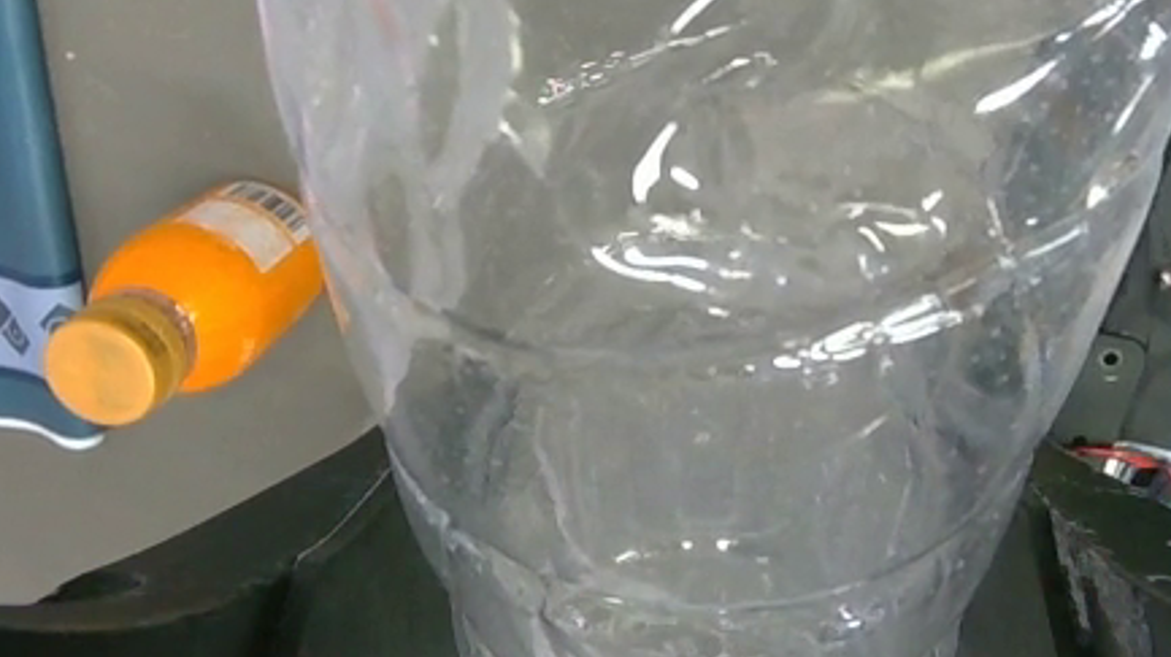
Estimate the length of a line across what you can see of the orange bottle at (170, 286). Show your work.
Physical size ≈ 6.1 cm
Edge pixels: (139, 233), (225, 380)
Size in pixels = sqrt((225 - 139)^2 + (380 - 233)^2) = 170 px
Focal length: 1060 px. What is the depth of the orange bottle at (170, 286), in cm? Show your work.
Distance = focal length * physical size / size in pixels = 1060 * 6.1 / 170 = 38.0 cm
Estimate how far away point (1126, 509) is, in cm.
9.0
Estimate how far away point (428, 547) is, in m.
0.105
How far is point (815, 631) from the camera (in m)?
0.096
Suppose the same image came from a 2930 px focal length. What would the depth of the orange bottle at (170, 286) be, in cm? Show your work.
Distance = focal length * physical size / size in pixels = 2930 * 6.1 / 170 = 105.1 cm
